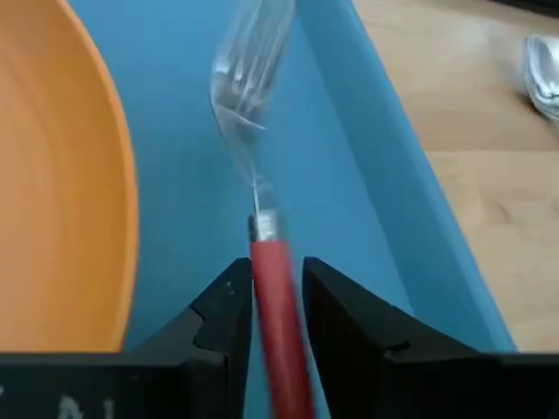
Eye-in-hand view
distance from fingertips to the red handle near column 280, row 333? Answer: 22 mm.
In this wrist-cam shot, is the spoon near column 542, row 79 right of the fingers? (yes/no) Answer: Yes.
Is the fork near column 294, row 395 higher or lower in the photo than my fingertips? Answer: Lower.
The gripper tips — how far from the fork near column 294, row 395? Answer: 33 mm.
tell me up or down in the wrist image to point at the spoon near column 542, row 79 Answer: Up.
